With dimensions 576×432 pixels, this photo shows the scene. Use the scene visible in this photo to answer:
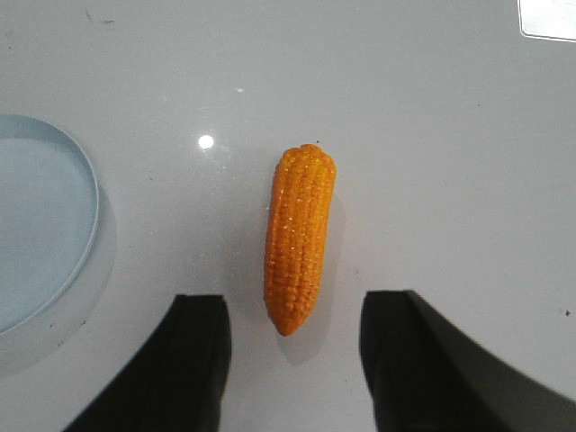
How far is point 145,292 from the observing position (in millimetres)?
326

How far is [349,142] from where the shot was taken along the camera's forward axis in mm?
374

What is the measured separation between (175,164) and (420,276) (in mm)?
214

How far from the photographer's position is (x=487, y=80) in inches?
15.65

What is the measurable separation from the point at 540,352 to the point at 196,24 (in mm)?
395

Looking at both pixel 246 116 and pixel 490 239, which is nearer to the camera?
pixel 490 239

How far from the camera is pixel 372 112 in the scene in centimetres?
38.5

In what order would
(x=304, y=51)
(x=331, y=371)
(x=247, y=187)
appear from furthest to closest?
(x=304, y=51), (x=247, y=187), (x=331, y=371)

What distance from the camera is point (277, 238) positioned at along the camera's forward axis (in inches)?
11.82

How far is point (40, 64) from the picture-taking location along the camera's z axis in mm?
408

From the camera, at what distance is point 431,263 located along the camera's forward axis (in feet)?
1.09

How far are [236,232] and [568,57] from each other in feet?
1.12

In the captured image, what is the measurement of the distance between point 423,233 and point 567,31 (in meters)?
0.26

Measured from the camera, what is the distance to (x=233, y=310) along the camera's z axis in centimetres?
32.1

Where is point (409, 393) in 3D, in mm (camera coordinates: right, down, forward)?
(23, 35, 83)

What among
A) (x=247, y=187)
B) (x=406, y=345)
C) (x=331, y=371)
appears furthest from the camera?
(x=247, y=187)

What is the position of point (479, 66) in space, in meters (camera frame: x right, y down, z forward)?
(0.175, -0.126, 0.404)

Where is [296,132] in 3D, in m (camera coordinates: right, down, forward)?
(0.010, -0.062, 0.378)

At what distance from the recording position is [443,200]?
35.3cm

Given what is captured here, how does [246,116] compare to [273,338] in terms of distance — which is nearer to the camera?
[273,338]

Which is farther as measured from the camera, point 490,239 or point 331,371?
point 490,239

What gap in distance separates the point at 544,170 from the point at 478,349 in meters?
0.33

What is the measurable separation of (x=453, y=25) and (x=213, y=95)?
23.6 cm
